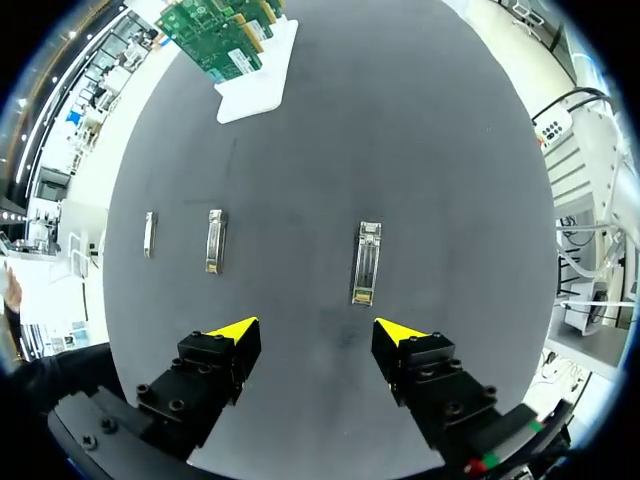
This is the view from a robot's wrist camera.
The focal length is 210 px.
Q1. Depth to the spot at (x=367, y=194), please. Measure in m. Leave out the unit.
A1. 0.154

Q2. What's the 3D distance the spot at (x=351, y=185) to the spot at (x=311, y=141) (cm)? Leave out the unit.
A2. 5.6

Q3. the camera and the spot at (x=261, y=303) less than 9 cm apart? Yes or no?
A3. No.

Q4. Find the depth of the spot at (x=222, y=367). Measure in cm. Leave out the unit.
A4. 6.3

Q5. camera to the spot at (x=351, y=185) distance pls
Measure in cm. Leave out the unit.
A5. 15.7

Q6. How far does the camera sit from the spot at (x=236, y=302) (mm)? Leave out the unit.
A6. 169

